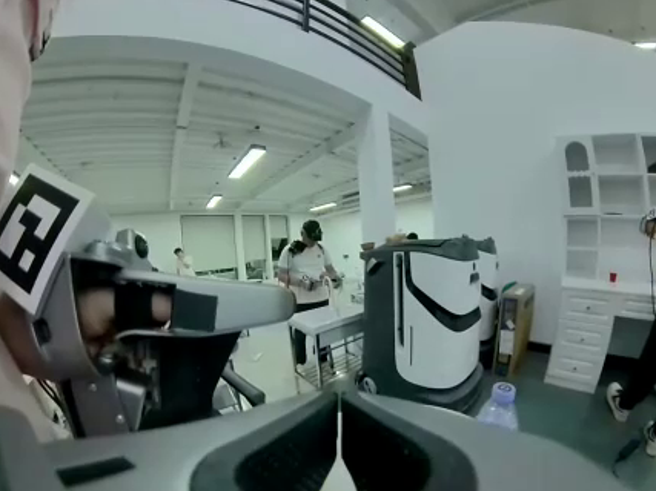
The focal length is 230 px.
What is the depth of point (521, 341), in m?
1.51
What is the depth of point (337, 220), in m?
6.53
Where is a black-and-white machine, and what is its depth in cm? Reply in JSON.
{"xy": [430, 318], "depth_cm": 115.6}
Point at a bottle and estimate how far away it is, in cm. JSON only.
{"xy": [498, 407], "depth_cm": 25.2}
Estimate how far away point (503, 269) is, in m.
1.93
